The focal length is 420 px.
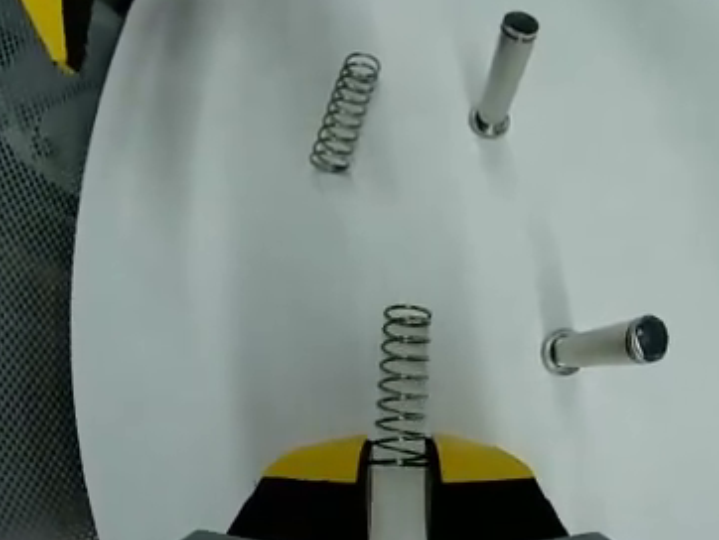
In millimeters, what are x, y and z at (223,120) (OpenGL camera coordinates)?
(-61, 66, -172)

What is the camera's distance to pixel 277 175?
0.16 metres

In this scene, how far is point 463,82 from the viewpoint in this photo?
167 mm

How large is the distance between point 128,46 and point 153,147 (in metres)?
0.09

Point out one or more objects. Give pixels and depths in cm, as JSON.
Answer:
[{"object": "pins", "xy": [503, 72], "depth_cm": 12.6}]

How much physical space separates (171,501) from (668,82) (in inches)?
11.93

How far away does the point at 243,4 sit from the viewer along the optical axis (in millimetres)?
193

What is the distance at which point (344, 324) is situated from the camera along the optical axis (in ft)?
0.48

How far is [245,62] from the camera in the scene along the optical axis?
180 mm

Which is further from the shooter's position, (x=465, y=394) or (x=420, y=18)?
(x=420, y=18)

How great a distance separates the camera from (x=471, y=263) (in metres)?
0.15

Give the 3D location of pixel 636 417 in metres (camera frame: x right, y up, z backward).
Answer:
(0.103, -0.057, -0.126)

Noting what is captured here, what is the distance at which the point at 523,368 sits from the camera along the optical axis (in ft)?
0.45

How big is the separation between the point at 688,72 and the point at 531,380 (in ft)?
0.64

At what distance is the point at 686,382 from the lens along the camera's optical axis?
126mm

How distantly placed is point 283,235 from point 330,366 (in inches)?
2.03

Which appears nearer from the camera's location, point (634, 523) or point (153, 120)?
point (634, 523)

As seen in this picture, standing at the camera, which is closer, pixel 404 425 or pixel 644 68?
pixel 404 425
